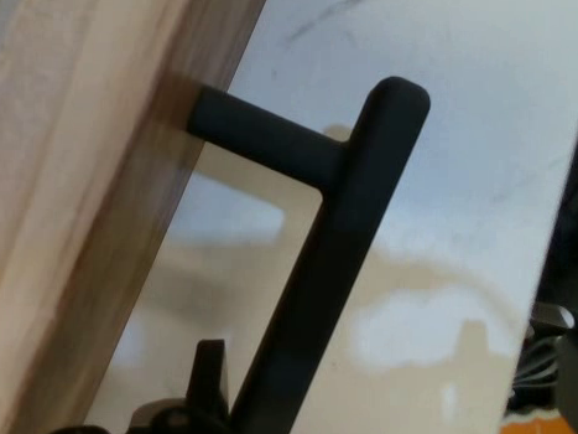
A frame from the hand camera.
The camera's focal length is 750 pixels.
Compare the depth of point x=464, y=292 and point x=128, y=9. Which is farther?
point x=464, y=292

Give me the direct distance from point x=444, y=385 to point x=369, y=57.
~11.3 centimetres

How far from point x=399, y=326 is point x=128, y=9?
~16.7 centimetres

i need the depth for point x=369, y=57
~25.9 centimetres

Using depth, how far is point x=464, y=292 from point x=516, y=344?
~2.4 centimetres

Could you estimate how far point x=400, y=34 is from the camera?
~25.9 centimetres

